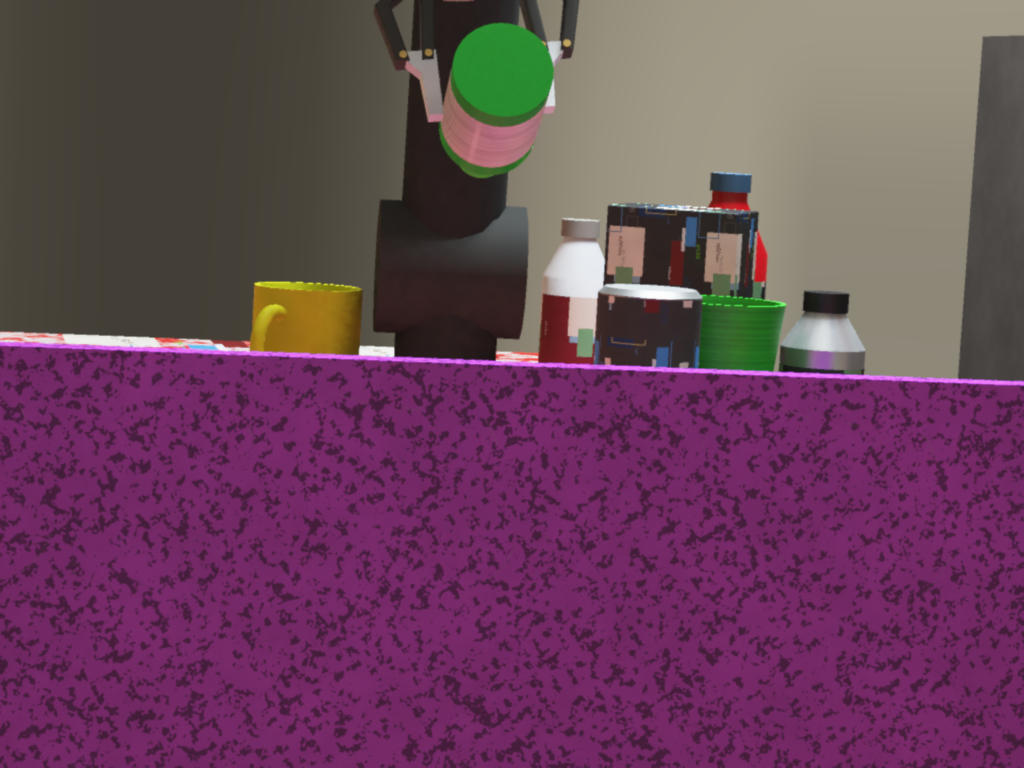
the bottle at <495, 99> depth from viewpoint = 5.4 ft
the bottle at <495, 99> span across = 0.2 ft
